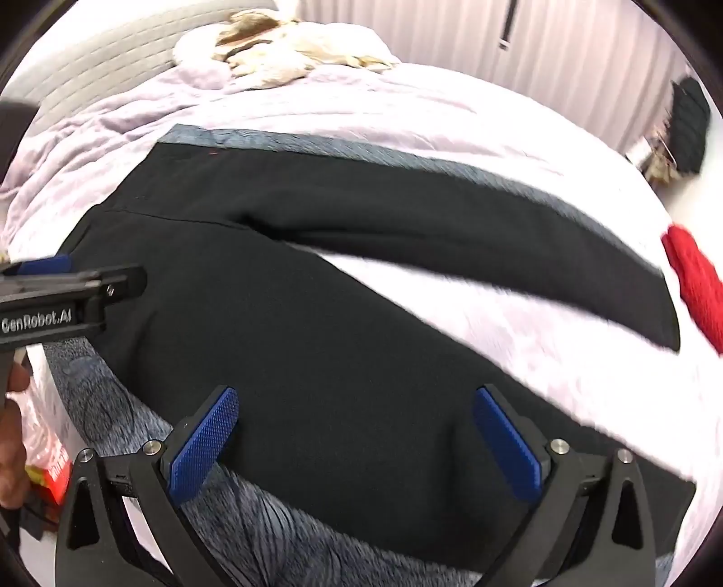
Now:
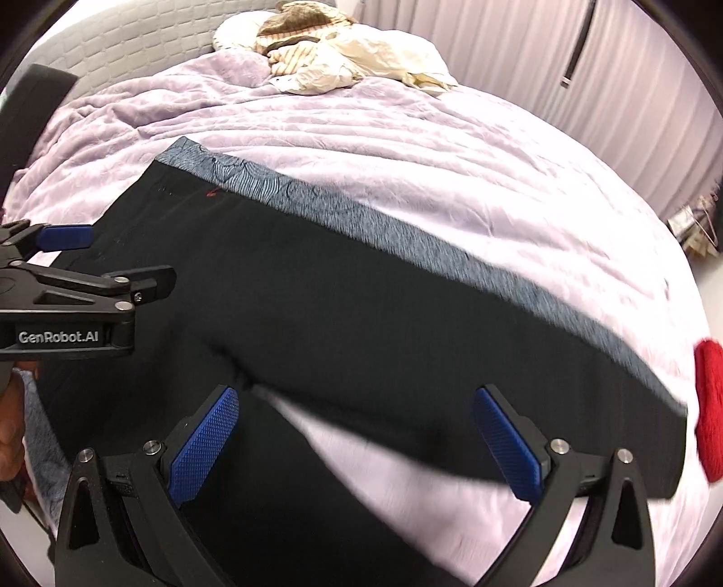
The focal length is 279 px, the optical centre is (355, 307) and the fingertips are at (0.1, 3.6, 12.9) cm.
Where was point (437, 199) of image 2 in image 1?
[388, 132]
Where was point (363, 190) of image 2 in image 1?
[331, 133]
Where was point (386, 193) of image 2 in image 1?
[348, 133]
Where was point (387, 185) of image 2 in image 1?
[349, 128]
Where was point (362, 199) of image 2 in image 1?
[331, 136]
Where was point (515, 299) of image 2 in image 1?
[458, 174]
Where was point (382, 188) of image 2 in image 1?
[345, 131]
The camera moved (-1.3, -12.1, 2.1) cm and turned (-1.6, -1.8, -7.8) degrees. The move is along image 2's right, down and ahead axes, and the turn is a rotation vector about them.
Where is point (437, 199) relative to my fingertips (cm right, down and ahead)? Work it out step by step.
Same point in image 1: (388, 132)
Lens distortion: too large to triangulate
Estimated depth ≈ 30.2 cm
Right of the camera ≈ 9.7 cm
Down from the camera ≈ -12.8 cm
From the fingertips = (right, down, depth) - fingertips = (9.7, -12.8, 30.2) - (0.1, 3.6, 12.9) = (9.6, -16.4, 17.3) cm
Between the fingers? no
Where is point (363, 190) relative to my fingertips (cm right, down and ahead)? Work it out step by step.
Same point in image 1: (331, 133)
Lens distortion: too large to triangulate
Estimated depth ≈ 30.4 cm
Right of the camera ≈ 1.0 cm
Down from the camera ≈ -13.7 cm
From the fingertips = (right, down, depth) - fingertips = (1.0, -13.7, 30.4) - (0.1, 3.6, 12.9) = (0.9, -17.3, 17.5) cm
Between the fingers? no
